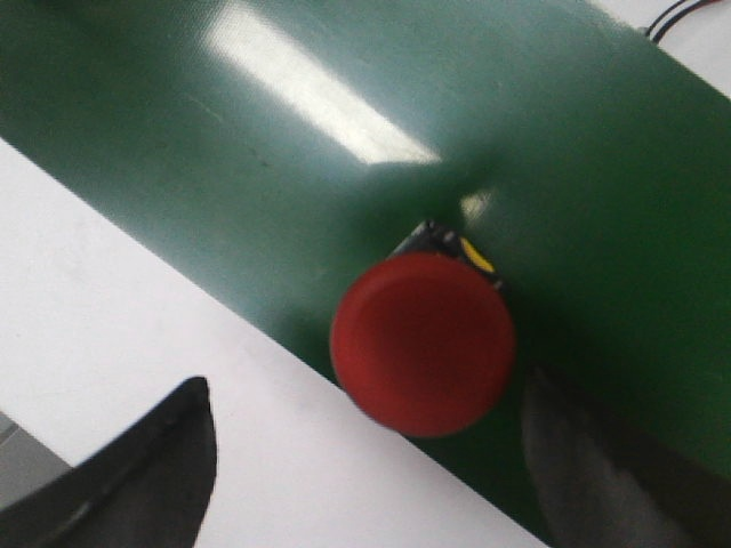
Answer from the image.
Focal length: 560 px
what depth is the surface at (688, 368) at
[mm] 185 mm
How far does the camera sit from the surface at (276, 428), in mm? 279 mm
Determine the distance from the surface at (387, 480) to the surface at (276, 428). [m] 0.060 m
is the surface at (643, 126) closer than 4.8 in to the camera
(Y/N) N
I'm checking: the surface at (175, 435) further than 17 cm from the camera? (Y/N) N
